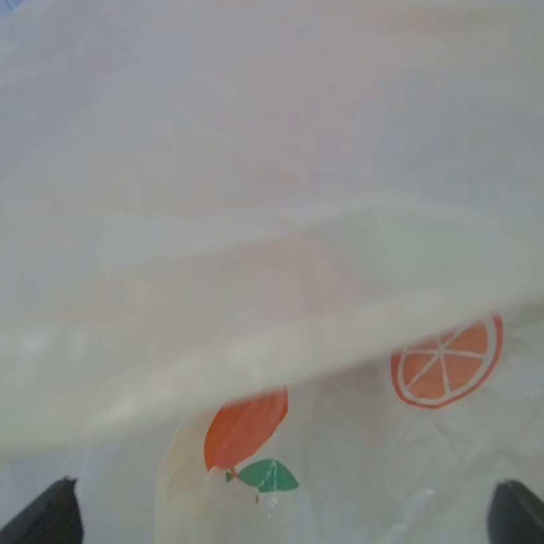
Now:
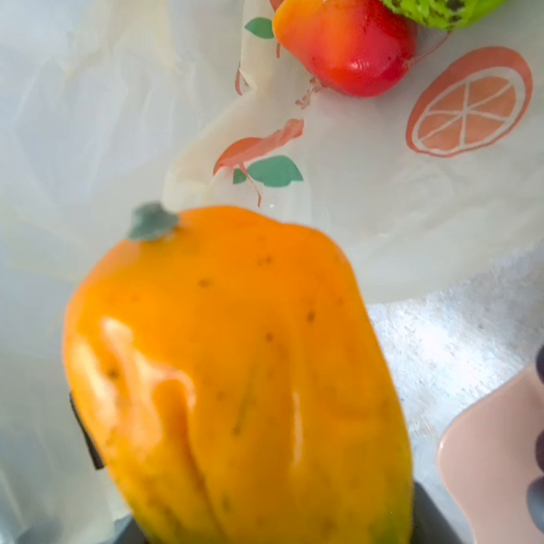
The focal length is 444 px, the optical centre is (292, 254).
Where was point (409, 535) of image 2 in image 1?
moved
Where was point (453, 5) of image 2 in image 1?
hidden
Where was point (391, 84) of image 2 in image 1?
hidden
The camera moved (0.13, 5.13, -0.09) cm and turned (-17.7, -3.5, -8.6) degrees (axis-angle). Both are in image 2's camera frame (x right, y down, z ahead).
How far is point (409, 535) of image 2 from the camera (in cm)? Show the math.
Same point in image 1: it moved, so can't triangulate
Depth ~ 7.9 cm
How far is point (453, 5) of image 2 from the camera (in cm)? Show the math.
Same point in image 1: hidden, so can't triangulate
Depth ~ 17.8 cm
